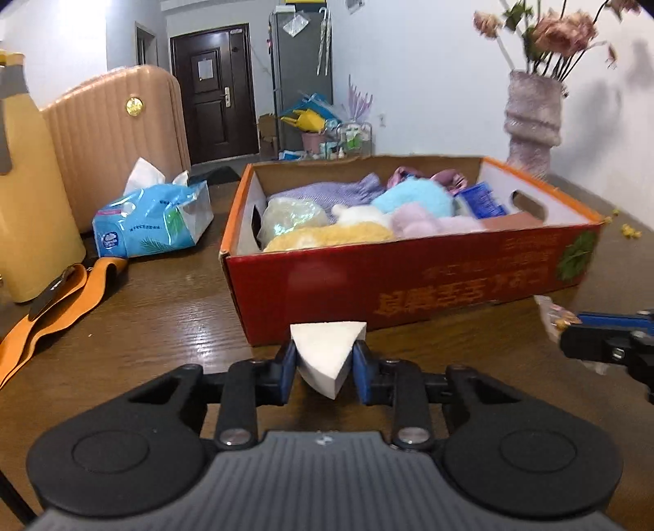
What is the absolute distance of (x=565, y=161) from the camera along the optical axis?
59.2 centimetres

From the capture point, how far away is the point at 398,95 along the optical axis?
4.785ft

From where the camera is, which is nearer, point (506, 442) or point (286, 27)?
point (506, 442)

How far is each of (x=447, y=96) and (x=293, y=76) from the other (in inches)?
77.87

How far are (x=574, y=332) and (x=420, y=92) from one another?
1488 mm

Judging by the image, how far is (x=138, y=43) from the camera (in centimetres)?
215.2

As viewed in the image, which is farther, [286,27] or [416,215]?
[286,27]

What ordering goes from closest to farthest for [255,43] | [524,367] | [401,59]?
[524,367] → [401,59] → [255,43]

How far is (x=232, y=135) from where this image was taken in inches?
163.92

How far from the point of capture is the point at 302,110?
2.468m

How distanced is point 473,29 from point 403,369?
124.4 cm

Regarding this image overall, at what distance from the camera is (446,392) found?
89mm

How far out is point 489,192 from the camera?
0.325 meters

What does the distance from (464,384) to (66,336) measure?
0.307 meters

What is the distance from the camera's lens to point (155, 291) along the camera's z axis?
258 millimetres

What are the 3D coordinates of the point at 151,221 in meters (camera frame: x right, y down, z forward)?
(-0.190, -0.056, 0.293)

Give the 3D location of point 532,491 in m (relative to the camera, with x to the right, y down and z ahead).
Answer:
(0.038, 0.040, 0.035)

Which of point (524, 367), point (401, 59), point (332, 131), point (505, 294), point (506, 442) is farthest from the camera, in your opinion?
point (332, 131)

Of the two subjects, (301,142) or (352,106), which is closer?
(352,106)

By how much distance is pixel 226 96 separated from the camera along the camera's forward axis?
3.819 meters

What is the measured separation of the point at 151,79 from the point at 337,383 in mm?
433

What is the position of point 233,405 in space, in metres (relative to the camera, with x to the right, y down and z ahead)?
(-0.024, 0.034, 0.071)

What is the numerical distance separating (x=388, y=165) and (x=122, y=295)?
343 mm
